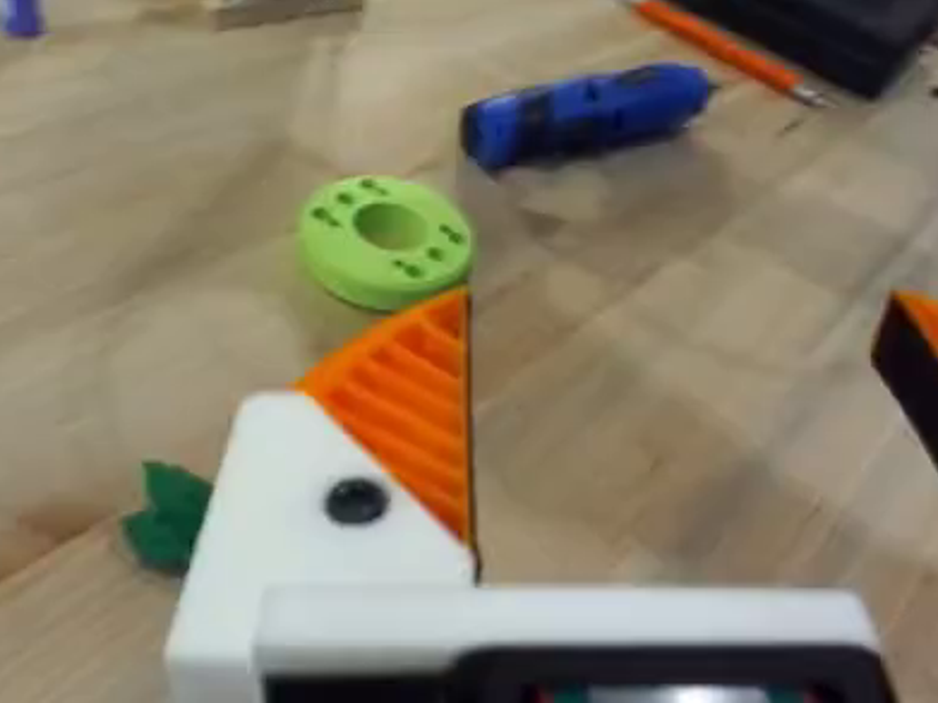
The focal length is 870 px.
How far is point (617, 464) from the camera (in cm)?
39.2
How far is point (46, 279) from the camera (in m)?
0.390
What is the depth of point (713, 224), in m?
0.555
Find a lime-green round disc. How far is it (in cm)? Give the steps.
Pixel: (385, 236)
Endpoints: (299, 231), (470, 256)
Apparent size = sqrt((470 - 299)**2 + (256 - 231)**2) = 173 px
True size ~ 8.5 cm
Depth = focal length * true size / apparent size = 870 * 8.5 / 173 = 42.7 cm
